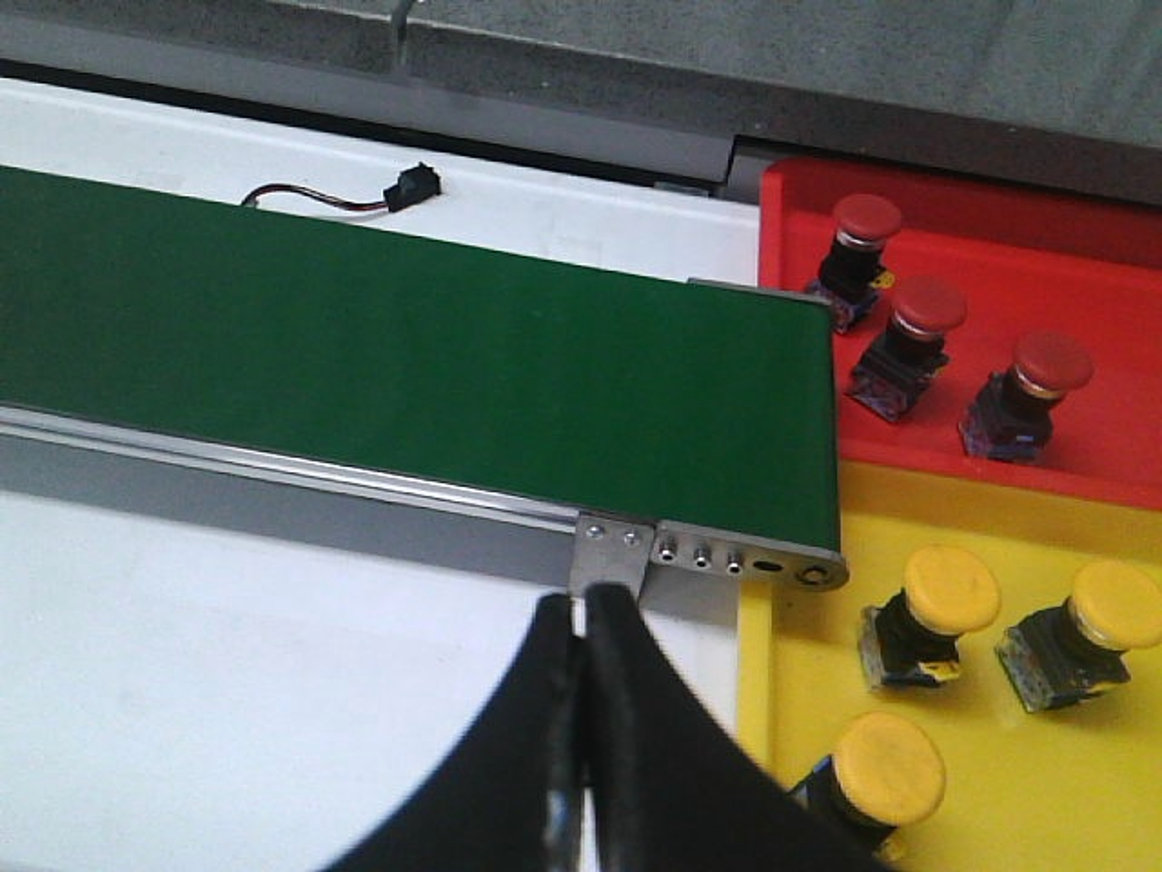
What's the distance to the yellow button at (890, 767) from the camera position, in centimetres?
About 30.7 centimetres.
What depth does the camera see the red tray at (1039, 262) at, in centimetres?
About 60.3 centimetres.
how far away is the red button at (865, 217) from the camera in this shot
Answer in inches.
About 19.6 inches.
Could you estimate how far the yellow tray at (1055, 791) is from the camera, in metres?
About 0.381 metres.
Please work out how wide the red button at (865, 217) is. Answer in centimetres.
About 3.5 centimetres.
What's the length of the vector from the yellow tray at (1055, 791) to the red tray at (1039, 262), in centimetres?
About 35.8 centimetres.
